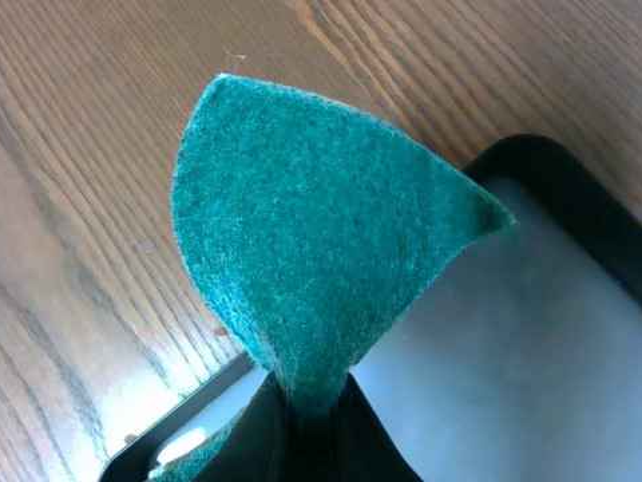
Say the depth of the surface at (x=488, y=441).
It's about 21.5 cm away.
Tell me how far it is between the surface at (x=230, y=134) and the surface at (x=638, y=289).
Approximately 22.2 cm.
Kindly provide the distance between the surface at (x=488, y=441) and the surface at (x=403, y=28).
22.7 cm or so.
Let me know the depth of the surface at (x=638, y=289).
Estimated at 21.7 cm.
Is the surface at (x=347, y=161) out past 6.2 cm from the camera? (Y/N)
Y
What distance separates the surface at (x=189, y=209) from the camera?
Roughly 8.7 cm from the viewpoint.
